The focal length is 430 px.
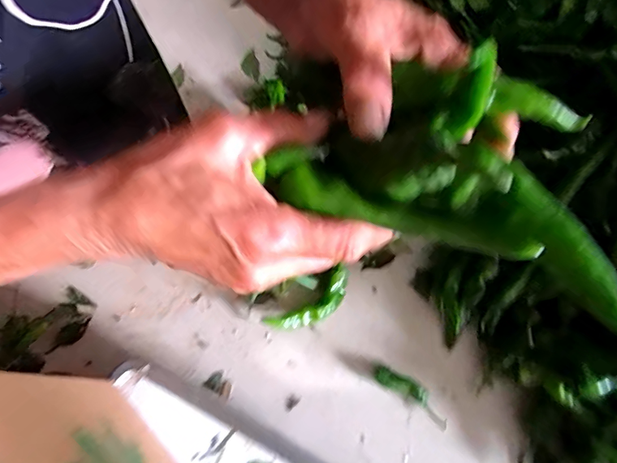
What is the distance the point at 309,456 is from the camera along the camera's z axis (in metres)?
0.419

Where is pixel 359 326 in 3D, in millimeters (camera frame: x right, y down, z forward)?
(64, 119, 542)

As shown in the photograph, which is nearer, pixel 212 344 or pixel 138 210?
pixel 138 210

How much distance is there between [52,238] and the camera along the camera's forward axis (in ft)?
0.647

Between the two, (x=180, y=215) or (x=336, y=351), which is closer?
(x=180, y=215)

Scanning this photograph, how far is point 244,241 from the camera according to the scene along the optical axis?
0.625ft

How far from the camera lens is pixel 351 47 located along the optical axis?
0.213m

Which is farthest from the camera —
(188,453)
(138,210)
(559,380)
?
(559,380)

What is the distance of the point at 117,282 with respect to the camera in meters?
0.569

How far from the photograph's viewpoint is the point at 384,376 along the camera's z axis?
0.511 metres

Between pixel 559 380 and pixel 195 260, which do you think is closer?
pixel 195 260

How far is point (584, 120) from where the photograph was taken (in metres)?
0.211

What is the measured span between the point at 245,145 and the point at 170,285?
40.7 cm

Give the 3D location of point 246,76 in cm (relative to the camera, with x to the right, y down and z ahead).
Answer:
(-9.8, -24.5, 68.2)

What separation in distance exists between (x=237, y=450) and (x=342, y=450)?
142 mm

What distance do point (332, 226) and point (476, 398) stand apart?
0.413 m

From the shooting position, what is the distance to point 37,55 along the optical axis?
9.05 inches

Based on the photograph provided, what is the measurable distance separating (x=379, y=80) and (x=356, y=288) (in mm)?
378

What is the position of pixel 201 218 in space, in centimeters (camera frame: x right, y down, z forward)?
(-4.7, -0.6, 18.9)

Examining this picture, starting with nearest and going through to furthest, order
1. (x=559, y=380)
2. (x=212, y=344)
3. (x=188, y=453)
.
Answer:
(x=188, y=453) < (x=559, y=380) < (x=212, y=344)

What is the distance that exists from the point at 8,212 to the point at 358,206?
0.159 meters

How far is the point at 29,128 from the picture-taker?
0.297 metres

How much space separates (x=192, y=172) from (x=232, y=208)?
23mm
